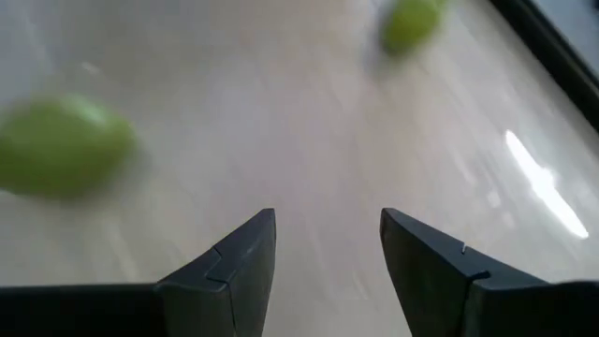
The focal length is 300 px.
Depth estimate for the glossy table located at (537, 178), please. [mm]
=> 229
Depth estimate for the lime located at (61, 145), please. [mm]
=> 129
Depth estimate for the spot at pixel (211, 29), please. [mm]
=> 209
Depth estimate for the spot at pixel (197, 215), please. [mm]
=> 166
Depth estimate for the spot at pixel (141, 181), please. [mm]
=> 165
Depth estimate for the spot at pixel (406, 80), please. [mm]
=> 233
